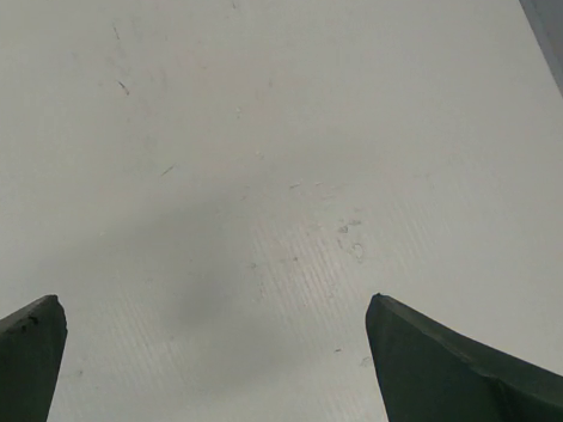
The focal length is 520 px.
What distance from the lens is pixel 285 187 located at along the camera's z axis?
0.374 m

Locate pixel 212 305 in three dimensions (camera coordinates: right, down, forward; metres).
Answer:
(-0.049, 0.067, 0.359)

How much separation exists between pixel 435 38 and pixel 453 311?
0.648ft

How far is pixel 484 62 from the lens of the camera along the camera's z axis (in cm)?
40.0

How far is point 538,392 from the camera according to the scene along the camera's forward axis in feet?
0.266

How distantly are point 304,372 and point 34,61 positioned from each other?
0.297 m

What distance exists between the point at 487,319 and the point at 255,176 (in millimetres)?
193

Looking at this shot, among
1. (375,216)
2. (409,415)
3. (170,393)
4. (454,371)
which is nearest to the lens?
(454,371)

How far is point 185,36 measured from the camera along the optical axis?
0.379 metres

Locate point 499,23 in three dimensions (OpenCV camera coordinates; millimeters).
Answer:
(157, -136, 405)

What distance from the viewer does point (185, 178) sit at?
367 millimetres

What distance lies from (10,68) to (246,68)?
17.3cm

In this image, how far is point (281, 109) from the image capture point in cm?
38.0

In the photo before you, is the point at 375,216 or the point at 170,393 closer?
the point at 170,393

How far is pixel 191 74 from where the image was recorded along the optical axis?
37.6cm

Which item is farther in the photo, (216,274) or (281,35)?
(281,35)

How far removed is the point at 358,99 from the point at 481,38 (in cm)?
10.2

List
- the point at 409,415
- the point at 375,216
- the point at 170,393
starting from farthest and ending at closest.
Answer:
the point at 375,216
the point at 170,393
the point at 409,415

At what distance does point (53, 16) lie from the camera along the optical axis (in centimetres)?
37.0

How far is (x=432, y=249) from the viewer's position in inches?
14.96

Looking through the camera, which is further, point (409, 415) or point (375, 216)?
point (375, 216)

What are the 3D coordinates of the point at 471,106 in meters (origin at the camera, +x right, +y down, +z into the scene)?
(0.136, -0.074, 0.396)

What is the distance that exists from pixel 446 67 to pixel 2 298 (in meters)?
0.360
